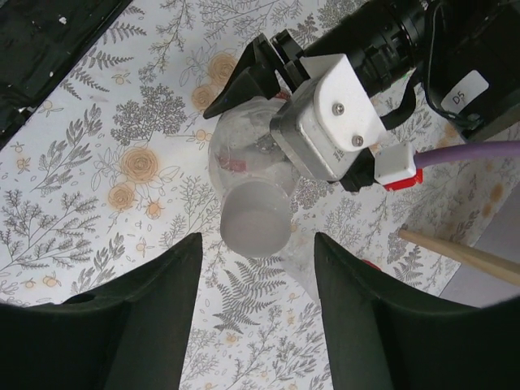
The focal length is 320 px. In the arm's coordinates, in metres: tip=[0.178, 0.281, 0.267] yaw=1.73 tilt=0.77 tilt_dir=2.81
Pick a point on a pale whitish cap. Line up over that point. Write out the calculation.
Pale whitish cap: pixel (255, 223)
Where the gripper would land: (257, 239)
Error right in the picture ≈ -0.004 m
Error up in the picture ≈ 0.011 m
Picture right, in the arm's axes = (cos(yaw), sin(yaw)) = (cos(1.73), sin(1.73)) = (-0.159, 0.987)
Picture up, in the arm's axes = (-sin(yaw), cos(yaw)) = (-0.987, -0.159)
Move = error right × picture right + error up × picture up = -0.004 × (-0.159, 0.987) + 0.011 × (-0.987, -0.159) = (-0.010, -0.006) m
Goal = tip + move = (0.178, 0.281) + (-0.010, -0.006) = (0.168, 0.275) m
Distance to move = √((-0.010)² + (-0.006)²) = 0.012 m
Already lined up (within 0.02 m)? 0.012 < 0.02, so yes
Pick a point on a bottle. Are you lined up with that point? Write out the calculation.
Bottle: pixel (242, 152)
Where the gripper would land: (257, 239)
Error right in the picture ≈ 0.007 m (measured parallel to the ground, though from here the point appears left of the landing spot)
Error up in the picture ≈ 0.038 m
Picture right, in the arm's axes = (cos(yaw), sin(yaw)) = (cos(1.73), sin(1.73)) = (-0.159, 0.987)
Picture up, in the arm's axes = (-sin(yaw), cos(yaw)) = (-0.987, -0.159)
Move = error right × picture right + error up × picture up = 0.007 × (-0.159, 0.987) + 0.038 × (-0.987, -0.159) = (-0.039, 0.001) m
Goal = tip + move = (0.178, 0.281) + (-0.039, 0.001) = (0.139, 0.282) m
Distance to move = √((-0.039)² + 0.001²) = 0.039 m
Lined up (within 0.02 m)? 0.039 ≥ 0.02, so no
